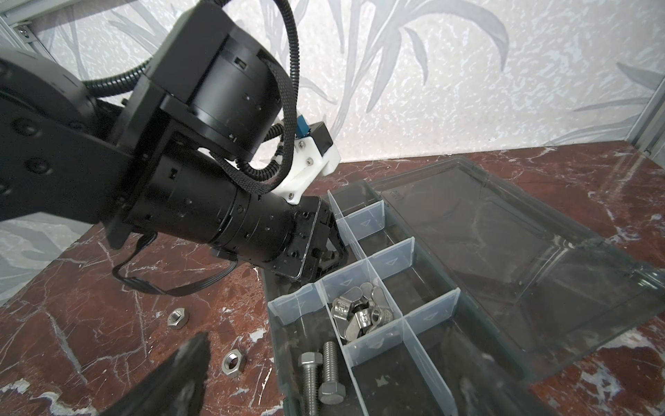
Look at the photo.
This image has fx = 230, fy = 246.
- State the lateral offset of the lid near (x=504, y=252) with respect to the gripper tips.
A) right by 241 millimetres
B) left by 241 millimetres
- A
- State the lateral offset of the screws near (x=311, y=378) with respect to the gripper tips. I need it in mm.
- left by 10 millimetres
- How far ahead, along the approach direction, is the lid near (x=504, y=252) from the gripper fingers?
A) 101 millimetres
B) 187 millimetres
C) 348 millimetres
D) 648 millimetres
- B
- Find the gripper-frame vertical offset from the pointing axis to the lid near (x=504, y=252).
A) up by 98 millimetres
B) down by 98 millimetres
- B
